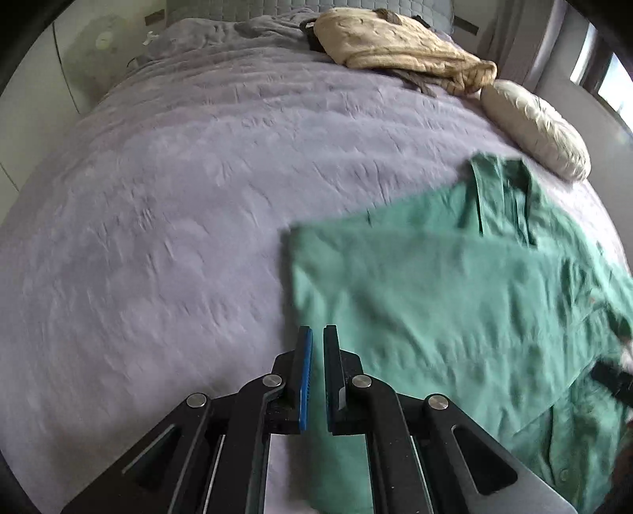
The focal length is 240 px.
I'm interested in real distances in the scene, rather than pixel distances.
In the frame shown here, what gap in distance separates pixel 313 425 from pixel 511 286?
0.652 feet

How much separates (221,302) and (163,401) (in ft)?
0.28

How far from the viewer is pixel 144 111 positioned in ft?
0.88

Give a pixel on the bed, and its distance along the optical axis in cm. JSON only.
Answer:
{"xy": [178, 198], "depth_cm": 19.1}

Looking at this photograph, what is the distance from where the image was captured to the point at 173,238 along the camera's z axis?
174mm

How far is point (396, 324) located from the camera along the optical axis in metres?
0.15

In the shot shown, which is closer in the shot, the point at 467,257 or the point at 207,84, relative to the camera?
the point at 467,257

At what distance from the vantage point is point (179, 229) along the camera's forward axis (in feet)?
0.58

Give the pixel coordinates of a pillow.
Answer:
(534,127)

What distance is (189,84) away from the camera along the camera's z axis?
0.32 meters

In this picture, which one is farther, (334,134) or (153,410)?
(334,134)

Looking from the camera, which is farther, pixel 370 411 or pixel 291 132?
pixel 291 132

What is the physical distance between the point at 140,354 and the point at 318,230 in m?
0.17

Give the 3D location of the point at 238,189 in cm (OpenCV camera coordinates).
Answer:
(-7.0, -6.8, 20.1)

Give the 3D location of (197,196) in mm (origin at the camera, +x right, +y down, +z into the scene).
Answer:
(-108, -63, 194)

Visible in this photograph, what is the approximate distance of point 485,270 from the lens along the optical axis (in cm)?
17.4

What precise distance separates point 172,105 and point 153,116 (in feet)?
0.12

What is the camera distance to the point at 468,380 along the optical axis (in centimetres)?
13.6

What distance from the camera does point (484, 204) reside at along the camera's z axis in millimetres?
207
